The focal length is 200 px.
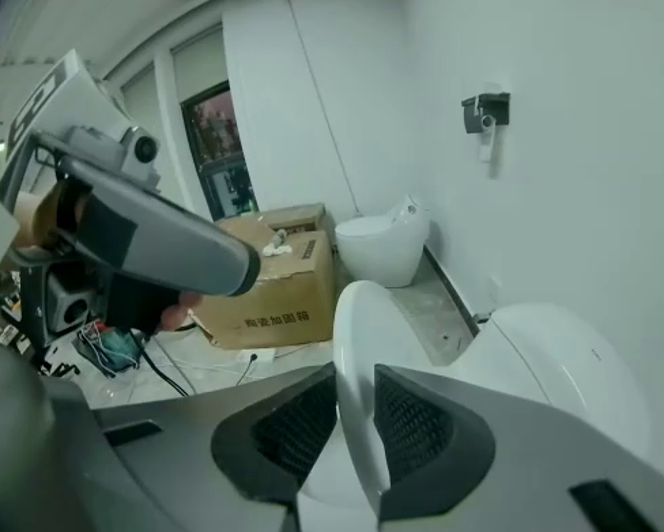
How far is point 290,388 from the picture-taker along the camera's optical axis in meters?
0.079

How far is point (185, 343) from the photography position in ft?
4.303

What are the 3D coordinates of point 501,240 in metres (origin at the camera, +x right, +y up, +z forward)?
(0.660, 0.105, 0.644)

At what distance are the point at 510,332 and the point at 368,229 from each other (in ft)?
3.674

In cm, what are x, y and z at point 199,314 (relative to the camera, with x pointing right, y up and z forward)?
(-77.1, -27.7, 108.5)

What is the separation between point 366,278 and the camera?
145.8 cm

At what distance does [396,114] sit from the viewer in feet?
4.605

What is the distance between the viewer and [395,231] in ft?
3.890

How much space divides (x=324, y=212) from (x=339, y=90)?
104.1cm

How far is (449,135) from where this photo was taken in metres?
0.941

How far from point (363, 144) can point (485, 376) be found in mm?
1776

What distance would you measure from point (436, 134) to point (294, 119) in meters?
1.152

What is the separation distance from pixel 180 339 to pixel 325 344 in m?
1.161

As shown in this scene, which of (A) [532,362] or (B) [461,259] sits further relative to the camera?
(B) [461,259]

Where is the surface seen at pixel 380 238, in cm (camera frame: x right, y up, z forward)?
(29.6, 17.0, 123.4)

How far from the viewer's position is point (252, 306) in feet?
3.310

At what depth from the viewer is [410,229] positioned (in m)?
1.154

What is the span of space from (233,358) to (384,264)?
111.1 cm

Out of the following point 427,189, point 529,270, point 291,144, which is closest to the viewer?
point 529,270

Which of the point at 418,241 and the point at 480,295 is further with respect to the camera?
the point at 418,241

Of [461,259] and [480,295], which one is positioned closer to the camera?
[480,295]

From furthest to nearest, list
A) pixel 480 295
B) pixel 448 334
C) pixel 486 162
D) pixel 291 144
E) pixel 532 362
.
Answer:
pixel 291 144 → pixel 448 334 → pixel 480 295 → pixel 486 162 → pixel 532 362

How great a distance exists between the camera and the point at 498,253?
0.675m
